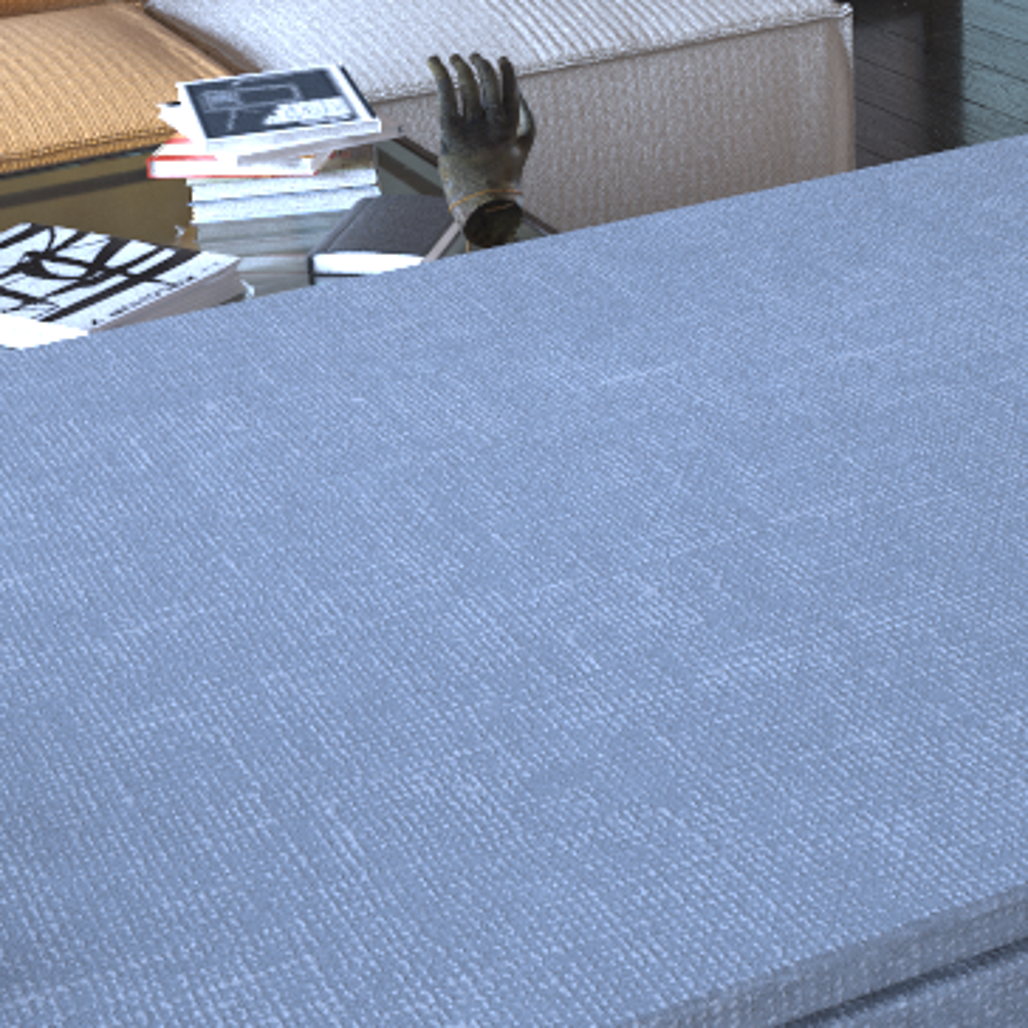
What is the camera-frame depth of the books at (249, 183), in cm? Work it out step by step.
Opposite edges: (192, 196), (374, 164)
Real size across the line of sight ≈ 21.1 cm
Size in pixels = √((374 − 192)² + (196 − 164)²) = 185 px
Focal length ≈ 2500 px
Depth = focal length × real size / size in pixels = 2500 × 21.1 / 185 = 285.1 cm
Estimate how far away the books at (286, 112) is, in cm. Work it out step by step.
Opposite edges: (167, 119), (364, 97)
Real size across the line of sight ≈ 22.4 cm
Size in pixels = √((364 − 167)² + (119 − 97)²) = 198 px
Depth = focal length × real size / size in pixels = 2500 × 22.4 / 198 = 282.8 cm
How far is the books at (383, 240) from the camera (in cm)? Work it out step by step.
Opposite edges: (310, 259), (456, 227)
Real size across the line of sight ≈ 15.6 cm
Size in pixels = √((456 − 310)² + (259 − 227)²) = 149 px
Depth = focal length × real size / size in pixels = 2500 × 15.6 / 149 = 261.7 cm
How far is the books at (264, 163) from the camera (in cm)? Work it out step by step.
Opposite edges: (160, 118), (343, 151)
Real size across the line of sight ≈ 21.1 cm
Size in pixels = √((343 − 160)² + (151 − 118)²) = 186 px
Depth = focal length × real size / size in pixels = 2500 × 21.1 / 186 = 283.6 cm
